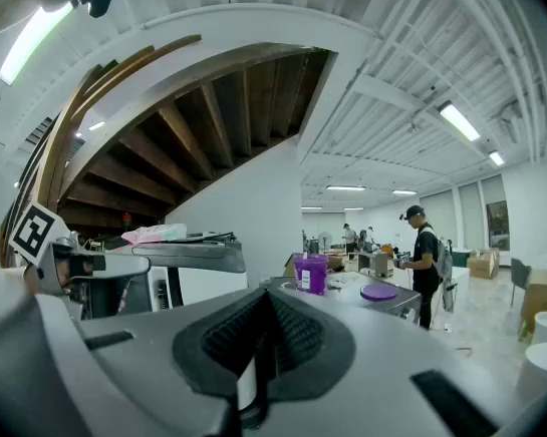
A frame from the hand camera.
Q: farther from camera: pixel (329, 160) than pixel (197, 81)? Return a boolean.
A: True
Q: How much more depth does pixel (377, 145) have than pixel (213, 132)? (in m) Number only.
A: 1.20
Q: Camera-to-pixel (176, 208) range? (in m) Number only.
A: 1.65
